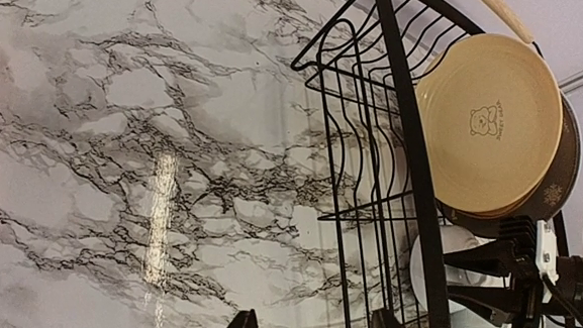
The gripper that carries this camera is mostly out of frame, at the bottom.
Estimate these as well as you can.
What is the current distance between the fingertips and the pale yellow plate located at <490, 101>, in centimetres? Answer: 33.4cm.
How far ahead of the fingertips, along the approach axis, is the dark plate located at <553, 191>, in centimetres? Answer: 20.1cm.
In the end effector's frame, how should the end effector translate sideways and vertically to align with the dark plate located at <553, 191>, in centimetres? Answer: Right 26.4cm and down 8.2cm.
